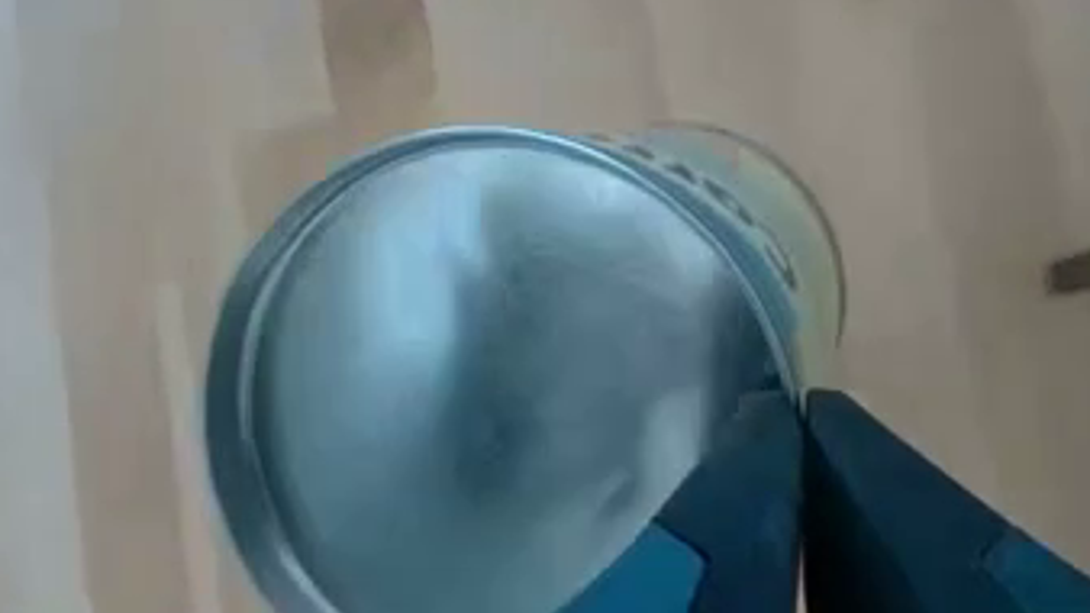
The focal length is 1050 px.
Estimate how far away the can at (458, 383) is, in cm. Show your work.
Physical size: about 7.1 cm
Endpoints: (208, 383), (820, 383)
Size in pixels = 820 - 208 = 612 px
Depth = focal length * physical size / size in pixels = 1050 * 7.1 / 612 = 12.2 cm
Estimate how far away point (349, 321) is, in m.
0.12
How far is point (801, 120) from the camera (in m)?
0.41
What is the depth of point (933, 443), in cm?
39.3
